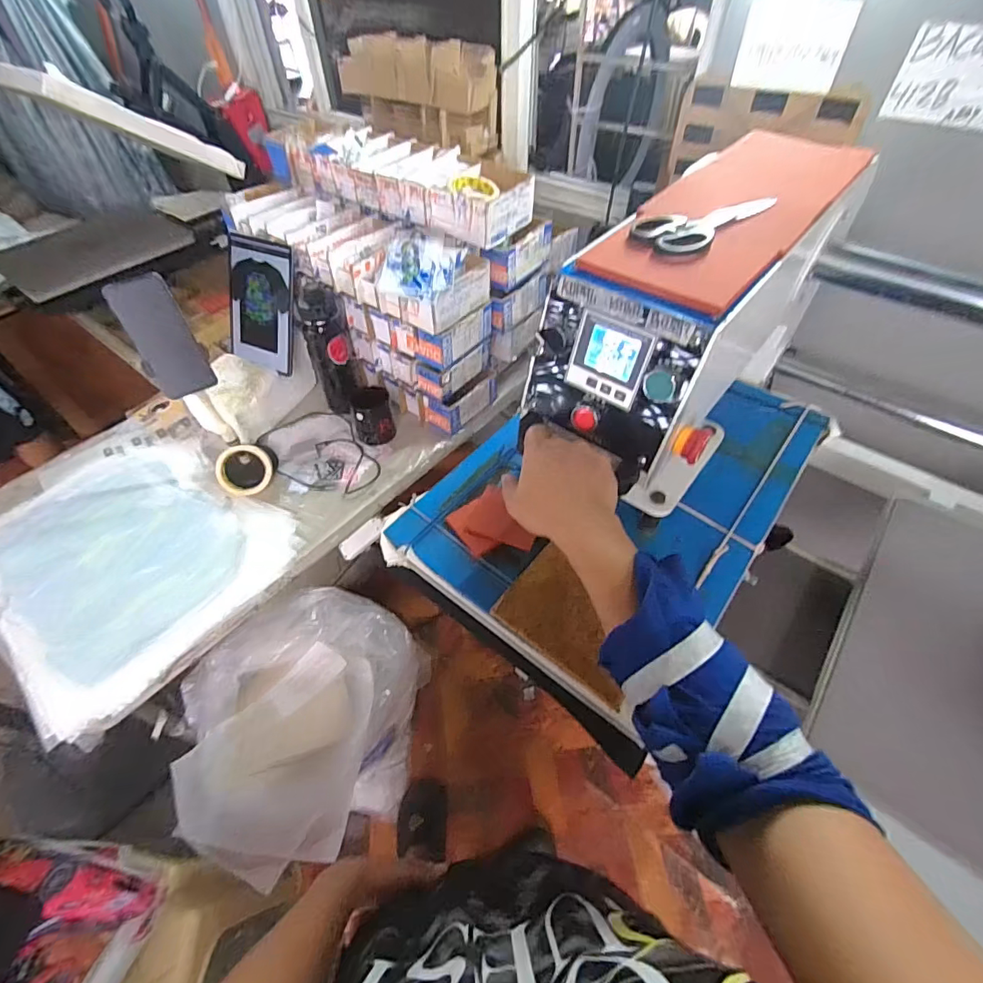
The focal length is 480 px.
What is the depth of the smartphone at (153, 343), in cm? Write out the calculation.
Opposite edges: (128, 279), (195, 394)
True span across the line of sight ≈ 20.2 cm
Span in pixels = √((195 − 128)² + (394 − 279)²) = 133 px
Distance = focal length × true span / span in pixels = 480 × 20.2 / 133 = 72.9 cm
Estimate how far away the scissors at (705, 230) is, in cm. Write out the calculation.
Opposite edges: (628, 231), (773, 206)
True span across the line of sight ≈ 13.8 cm
Span in pixels = √((773 − 628)² + (231 − 206)²) = 147 px
Distance = focal length × true span / span in pixels = 480 × 13.8 / 147 = 45.1 cm
